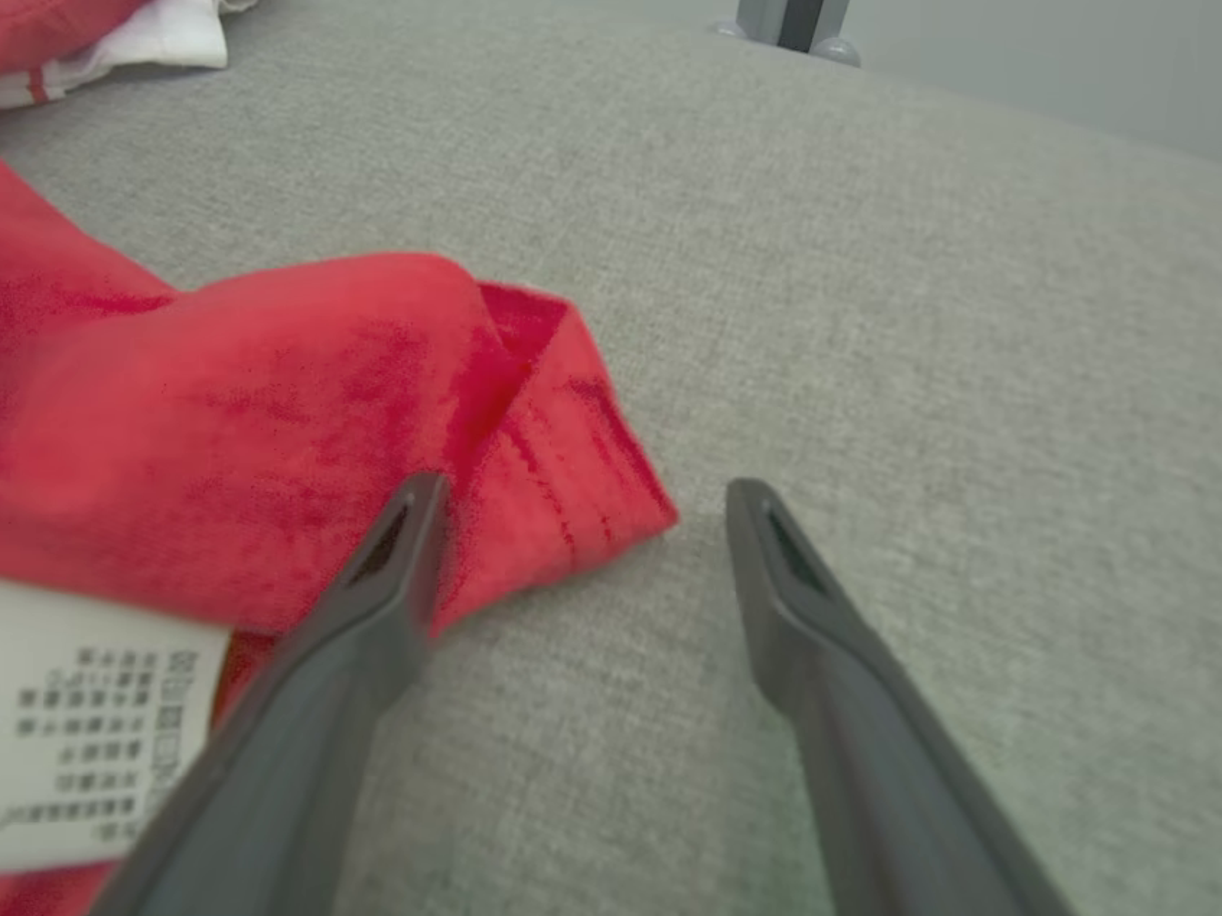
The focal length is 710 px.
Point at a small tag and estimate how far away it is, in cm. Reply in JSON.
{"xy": [87, 675], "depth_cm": 7.4}
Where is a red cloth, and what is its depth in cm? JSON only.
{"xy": [119, 452], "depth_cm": 7.7}
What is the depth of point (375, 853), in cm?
8.2
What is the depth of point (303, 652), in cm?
7.3
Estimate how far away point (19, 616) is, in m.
0.071
